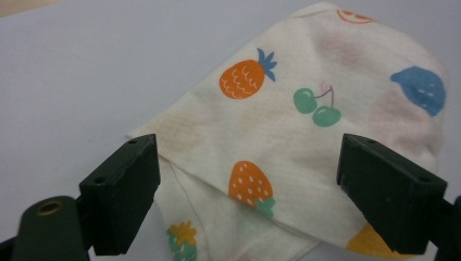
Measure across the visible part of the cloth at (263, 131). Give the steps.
True size ≈ 16.8 cm
Endpoints: (129, 134), (440, 129)
Size in pixels = √((440 - 129)² + (134 - 129)²) = 311 px
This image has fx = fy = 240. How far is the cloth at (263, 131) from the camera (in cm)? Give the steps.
Distance from the camera = focal length × true size / size in pixels = 240 × 16.8 / 311 = 13.0 cm
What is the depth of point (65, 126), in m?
0.153
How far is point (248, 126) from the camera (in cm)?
14.3
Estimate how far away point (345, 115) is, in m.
0.125
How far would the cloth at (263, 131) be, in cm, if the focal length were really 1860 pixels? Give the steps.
Distance from the camera = focal length × true size / size in pixels = 1860 × 16.8 / 311 = 100.5 cm
